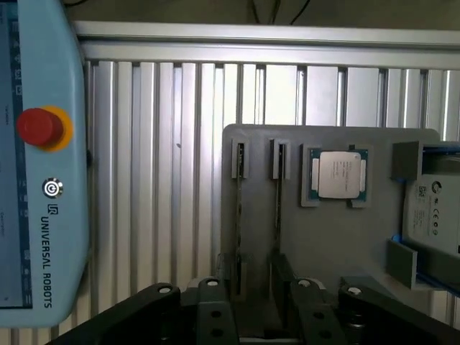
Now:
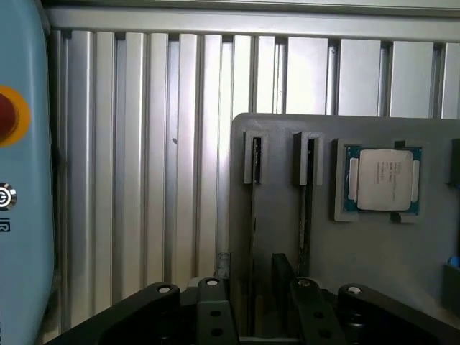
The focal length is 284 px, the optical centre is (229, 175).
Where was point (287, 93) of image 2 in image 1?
[265, 108]
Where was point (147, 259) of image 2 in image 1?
[158, 238]
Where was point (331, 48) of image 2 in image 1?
[301, 72]
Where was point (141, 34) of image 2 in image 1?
[152, 64]
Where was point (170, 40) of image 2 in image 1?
[175, 68]
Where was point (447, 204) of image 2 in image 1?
[390, 193]
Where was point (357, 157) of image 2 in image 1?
[318, 157]
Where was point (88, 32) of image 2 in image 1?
[112, 62]
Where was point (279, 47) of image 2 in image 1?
[259, 73]
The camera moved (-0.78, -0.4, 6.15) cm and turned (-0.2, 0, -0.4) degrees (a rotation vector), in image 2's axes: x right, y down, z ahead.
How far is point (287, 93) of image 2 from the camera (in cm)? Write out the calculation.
In image 1: (265, 108)
Lens distortion: small
Without the rotation = (265, 108) rotated by (0.2, 0, 0.4) degrees = (266, 107)
Parallax in x = 266 - 287 = -21 px
Pixels from centre = 266 - 229 = 37 px
Depth = (focal length · move right - pixels from centre · move ahead) / parallax = (284 · (-0.78) - 37 · 6.15) / (-21) = (-221.52 - 227.55) / (-21) = -449.07 / (-21) = 21.4 cm
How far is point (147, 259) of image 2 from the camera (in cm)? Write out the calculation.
In image 1: (158, 238)
Lens distortion: small
Without the rotation = (158, 238) rotated by (0.2, 0, 0.4) degrees = (158, 236)
Parallax in y = 236 - 259 = -23 px
Pixels from centre = 236 - 175 = 61 px
Depth = (focal length · move down - pixels from centre · move ahead) / parallax = (284 · (-0.4) - 61 · 6.15) / (-23) = (-113.6 - 375.15) / (-23) = -488.75 / (-23) = 21.2 cm
